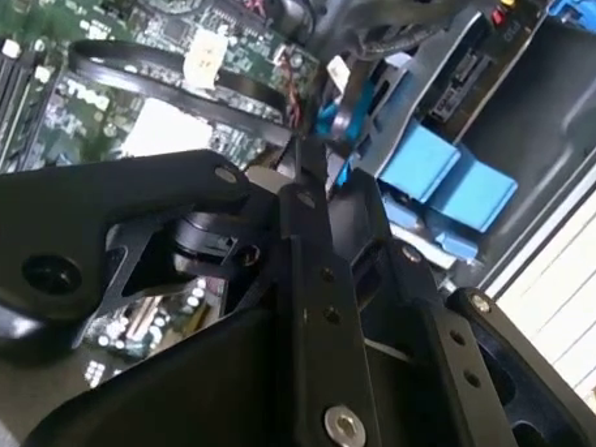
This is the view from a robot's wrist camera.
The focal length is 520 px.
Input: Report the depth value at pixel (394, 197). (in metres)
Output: Approx. 0.212 metres
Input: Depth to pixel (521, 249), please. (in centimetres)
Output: Approx. 21.3 centimetres
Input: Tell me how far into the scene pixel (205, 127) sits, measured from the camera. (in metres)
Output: Approx. 0.328 metres
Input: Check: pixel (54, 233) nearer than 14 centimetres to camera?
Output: Yes
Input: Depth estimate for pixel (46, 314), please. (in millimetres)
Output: Approx. 64 millimetres
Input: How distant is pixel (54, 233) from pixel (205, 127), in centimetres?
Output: Approx. 26.3 centimetres
